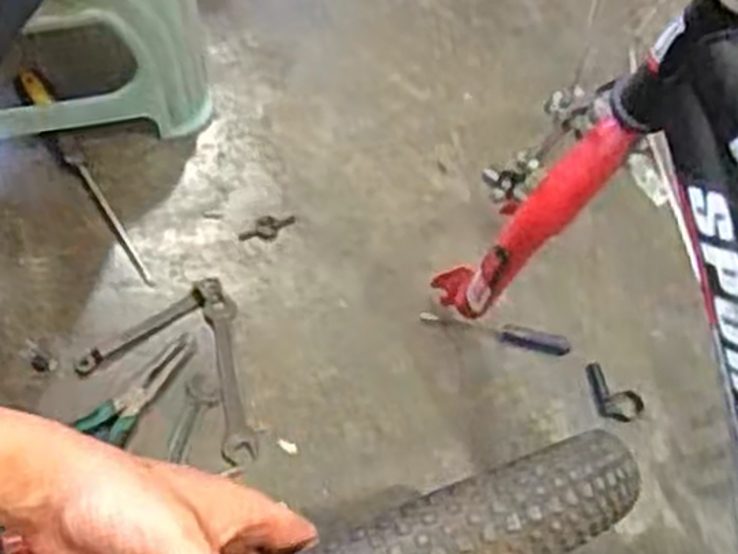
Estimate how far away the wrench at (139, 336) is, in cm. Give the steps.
Edge pixels: (79, 378), (222, 287)
Actual size parallel to the image plane ≈ 14.5 cm
Size in the image = √((222 - 79)² + (378 - 287)²) = 169 px
Focal length ≈ 990 px
Distance = focal length · actual size / size in the image = 990 · 14.5 / 169 = 84.9 cm
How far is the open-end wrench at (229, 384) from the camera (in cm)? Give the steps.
Edge pixels: (220, 293), (242, 471)
Actual size parallel to the image plane ≈ 15.2 cm
Size in the image = √((242 - 220)² + (471 - 293)²) = 179 px
Distance = focal length · actual size / size in the image = 990 · 15.2 / 179 = 84.1 cm
